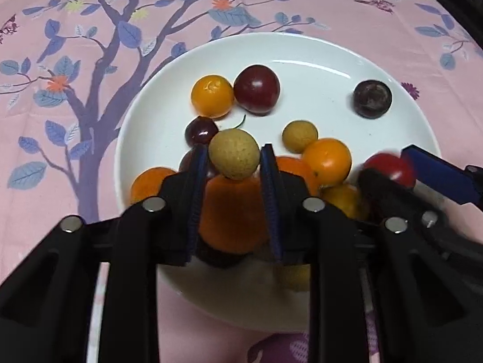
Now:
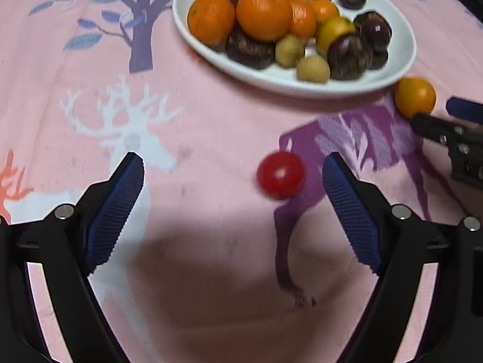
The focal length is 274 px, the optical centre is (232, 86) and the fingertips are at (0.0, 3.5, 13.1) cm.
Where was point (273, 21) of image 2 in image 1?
[240, 242]
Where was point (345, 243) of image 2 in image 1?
out of view
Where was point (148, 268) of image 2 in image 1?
out of view
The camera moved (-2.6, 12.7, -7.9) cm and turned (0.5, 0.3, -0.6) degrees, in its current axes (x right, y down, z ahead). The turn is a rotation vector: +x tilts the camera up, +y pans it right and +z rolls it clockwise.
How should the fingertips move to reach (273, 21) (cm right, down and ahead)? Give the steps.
Match in image 1: (240, 242)
Lens distortion: significant, but it mostly cancels in the depth
Corrected for the turn = (240, 242) rotated by (-0.5, -0.3, 0.6) degrees = (237, 245)
Parallax in y = 245 - 21 = 224 px
Pixels from centre = 245 - 86 = 159 px
Depth = (focal length * move down - pixels from centre * move ahead) / parallax = (274 * 12.7 - 159 * (-7.9)) / 224 = (3479.8 - (-1256.1)) / 224 = 4735.9 / 224 = 21.1 cm
Right of the camera ≈ 3.3 cm
Down from the camera ≈ -5.2 cm
From the fingertips = (right, down, depth) - fingertips = (3.3, -5.2, 21.1) - (0.0, 3.5, 13.1) = (3.3, -8.7, 8.0) cm
Would closing now pinch that exact spot? no
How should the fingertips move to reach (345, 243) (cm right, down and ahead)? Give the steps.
Match in image 1: out of view, so can't triangulate
Depth by eye ≈ 13.7 cm
Right of the camera ≈ 6.9 cm
Down from the camera ≈ 9.6 cm
From the fingertips = (right, down, depth) - fingertips = (6.9, 9.6, 13.7) - (0.0, 3.5, 13.1) = (6.9, 6.1, 0.6) cm
Would closing now pinch that exact spot? no
